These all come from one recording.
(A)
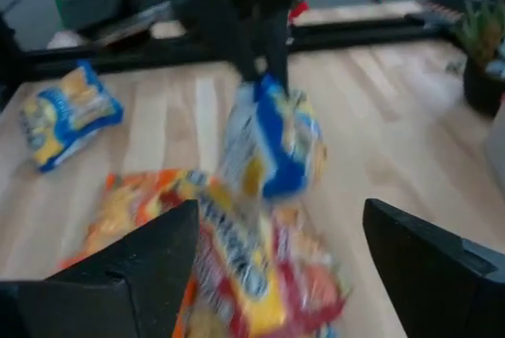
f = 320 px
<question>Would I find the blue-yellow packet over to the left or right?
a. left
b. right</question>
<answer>a</answer>
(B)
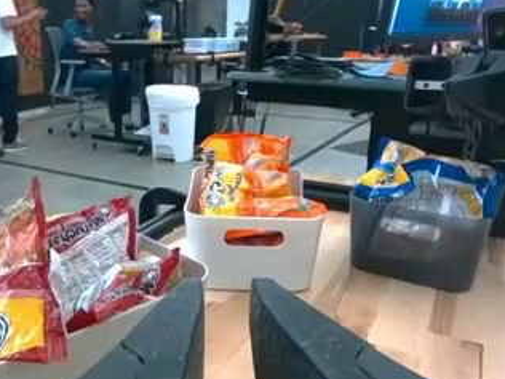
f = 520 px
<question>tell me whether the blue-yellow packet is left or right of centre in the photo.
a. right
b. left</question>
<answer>a</answer>
